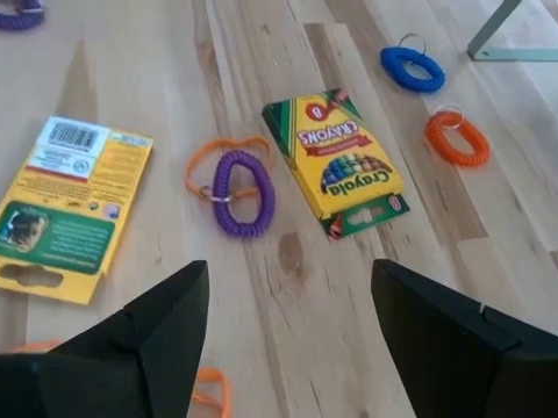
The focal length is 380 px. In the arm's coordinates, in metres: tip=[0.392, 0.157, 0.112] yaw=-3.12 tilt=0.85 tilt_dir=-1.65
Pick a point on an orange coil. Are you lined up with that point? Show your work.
Orange coil: at (446, 120)
Spot straight below the gripper: (258, 337)
Offset right in the picture ≈ 0.158 m
Offset up in the picture ≈ 0.178 m
Picture right, in the arm's axes = (cos(yaw), sin(yaw)) = (cos(-3.12), sin(-3.12)) = (-1.000, -0.022)
Picture up, in the arm's axes = (-sin(yaw), cos(yaw)) = (0.022, -1.000)
Move = offset right × picture right + offset up × picture up = 0.158 × (-1.000, -0.022) + 0.178 × (0.022, -1.000) = (-0.154, -0.181) m
New position = tip + move = (0.392, 0.157) + (-0.154, -0.181) = (0.238, -0.024) m
Length of the move = √((-0.154)² + (-0.181)²) = 0.238 m
Lined up (within 0.02 m)? 0.238 ≥ 0.02, so no
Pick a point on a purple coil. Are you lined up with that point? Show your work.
Purple coil: at (240, 230)
Spot straight below the gripper: (258, 337)
Offset right in the picture ≈ -0.014 m
Offset up in the picture ≈ 0.063 m
Picture right, in the arm's axes = (cos(yaw), sin(yaw)) = (cos(-3.12), sin(-3.12)) = (-1.000, -0.022)
Picture up, in the arm's axes = (-sin(yaw), cos(yaw)) = (0.022, -1.000)
Move = offset right × picture right + offset up × picture up = -0.014 × (-1.000, -0.022) + 0.063 × (0.022, -1.000) = (0.015, -0.063) m
New position = tip + move = (0.392, 0.157) + (0.015, -0.063) = (0.407, 0.094) m
Length of the move = √(0.015² + (-0.063)²) = 0.065 m
Lined up (within 0.02 m)? 0.065 ≥ 0.02, so no
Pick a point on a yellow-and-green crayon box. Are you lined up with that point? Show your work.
Yellow-and-green crayon box: at (349, 179)
Spot straight below the gripper: (258, 337)
Offset right in the picture ≈ 0.062 m
Offset up in the picture ≈ 0.107 m
Picture right, in the arm's axes = (cos(yaw), sin(yaw)) = (cos(-3.12), sin(-3.12)) = (-1.000, -0.022)
Picture up, in the arm's axes = (-sin(yaw), cos(yaw)) = (0.022, -1.000)
Move = offset right × picture right + offset up × picture up = 0.062 × (-1.000, -0.022) + 0.107 × (0.022, -1.000) = (-0.060, -0.108) m
New position = tip + move = (0.392, 0.157) + (-0.060, -0.108) = (0.332, 0.049) m
Length of the move = √((-0.060)² + (-0.108)²) = 0.124 m
Lined up (within 0.02 m)? 0.124 ≥ 0.02, so no
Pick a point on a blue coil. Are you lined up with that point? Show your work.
Blue coil: at (398, 56)
Spot straight below the gripper: (258, 337)
Offset right in the picture ≈ 0.125 m
Offset up in the picture ≈ 0.246 m
Picture right, in the arm's axes = (cos(yaw), sin(yaw)) = (cos(-3.12), sin(-3.12)) = (-1.000, -0.022)
Picture up, in the arm's axes = (-sin(yaw), cos(yaw)) = (0.022, -1.000)
Move = offset right × picture right + offset up × picture up = 0.125 × (-1.000, -0.022) + 0.246 × (0.022, -1.000) = (-0.120, -0.249) m
New position = tip + move = (0.392, 0.157) + (-0.120, -0.249) = (0.272, -0.092) m
Length of the move = √((-0.120)² + (-0.249)²) = 0.276 m
Lined up (within 0.02 m)? 0.276 ≥ 0.02, so no
